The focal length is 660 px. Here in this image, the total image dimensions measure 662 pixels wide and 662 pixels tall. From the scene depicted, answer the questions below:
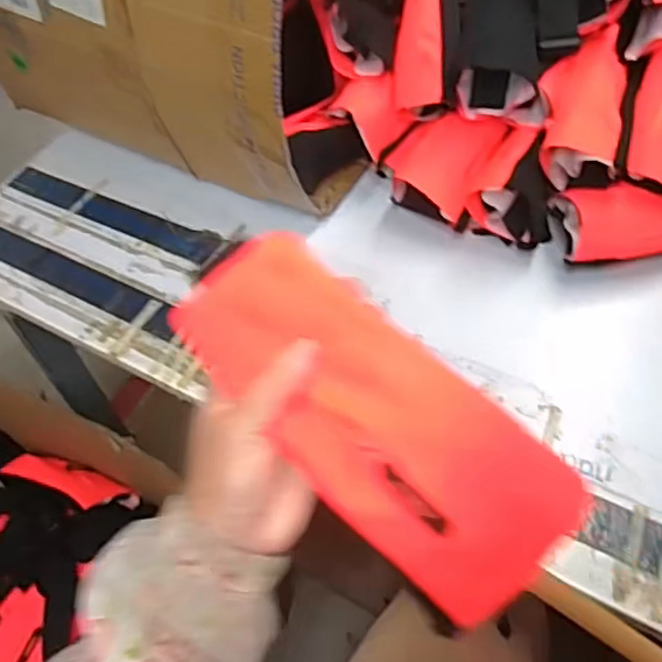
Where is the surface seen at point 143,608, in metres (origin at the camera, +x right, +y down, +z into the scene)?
(-0.091, 0.129, 0.345)

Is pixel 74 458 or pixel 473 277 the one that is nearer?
pixel 473 277

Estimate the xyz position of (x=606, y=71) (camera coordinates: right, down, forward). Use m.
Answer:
(0.275, -0.264, 0.630)

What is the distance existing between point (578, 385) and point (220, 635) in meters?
0.381

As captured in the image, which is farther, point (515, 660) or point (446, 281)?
point (446, 281)

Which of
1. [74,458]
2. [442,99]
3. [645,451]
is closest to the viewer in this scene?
[645,451]

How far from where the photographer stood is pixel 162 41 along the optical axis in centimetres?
57.4

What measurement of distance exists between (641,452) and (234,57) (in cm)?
47.3

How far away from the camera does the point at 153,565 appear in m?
0.353

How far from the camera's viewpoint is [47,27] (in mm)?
640

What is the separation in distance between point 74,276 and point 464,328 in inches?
16.59

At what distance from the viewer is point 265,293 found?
1.112ft

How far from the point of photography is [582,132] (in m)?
0.610

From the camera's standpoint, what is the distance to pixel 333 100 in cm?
69.3

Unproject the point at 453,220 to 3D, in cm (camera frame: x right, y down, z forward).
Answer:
(12.4, -11.8, 66.1)

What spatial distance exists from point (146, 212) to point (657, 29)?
57.4cm

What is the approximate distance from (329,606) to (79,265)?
807 millimetres

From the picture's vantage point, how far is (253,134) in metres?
0.601

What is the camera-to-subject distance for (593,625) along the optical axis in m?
0.415

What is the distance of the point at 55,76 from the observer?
2.352 ft

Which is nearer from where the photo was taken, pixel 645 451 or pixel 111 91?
pixel 645 451

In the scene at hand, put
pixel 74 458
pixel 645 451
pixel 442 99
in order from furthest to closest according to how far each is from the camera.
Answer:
pixel 74 458
pixel 442 99
pixel 645 451

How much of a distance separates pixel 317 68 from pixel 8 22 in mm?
356
